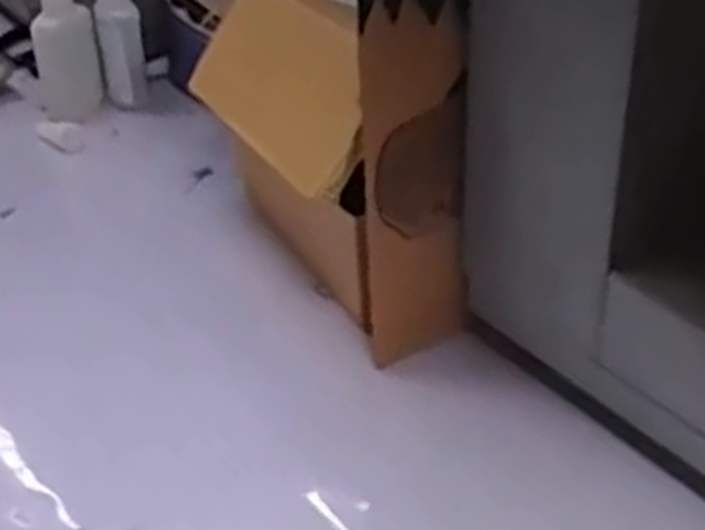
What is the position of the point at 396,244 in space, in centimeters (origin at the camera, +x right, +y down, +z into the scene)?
(2.1, -0.9, 57.2)

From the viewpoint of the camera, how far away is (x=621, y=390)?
0.525 metres

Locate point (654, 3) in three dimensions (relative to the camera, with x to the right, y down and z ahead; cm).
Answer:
(11.1, -9.6, 45.2)

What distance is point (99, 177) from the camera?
0.803 m

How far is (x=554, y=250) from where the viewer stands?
1.773 feet

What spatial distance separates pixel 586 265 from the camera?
1.718 feet

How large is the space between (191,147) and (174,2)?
0.432 feet

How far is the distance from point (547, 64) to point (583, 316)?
11.2 cm

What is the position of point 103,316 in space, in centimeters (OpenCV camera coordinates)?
(-14.0, 2.9, 65.0)

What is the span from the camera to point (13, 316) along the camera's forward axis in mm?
673

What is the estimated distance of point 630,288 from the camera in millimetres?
507

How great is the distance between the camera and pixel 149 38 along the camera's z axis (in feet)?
2.855

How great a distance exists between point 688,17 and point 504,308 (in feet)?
0.574

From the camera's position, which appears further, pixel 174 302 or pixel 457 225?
pixel 174 302

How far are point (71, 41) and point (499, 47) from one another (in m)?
0.417

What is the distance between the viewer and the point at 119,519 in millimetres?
522

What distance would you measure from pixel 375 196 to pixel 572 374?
4.88 inches

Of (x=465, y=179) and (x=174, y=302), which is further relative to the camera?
(x=174, y=302)

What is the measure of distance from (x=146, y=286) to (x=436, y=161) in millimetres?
205

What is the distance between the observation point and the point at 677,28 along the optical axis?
18.07 inches

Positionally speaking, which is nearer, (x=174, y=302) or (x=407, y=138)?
(x=407, y=138)
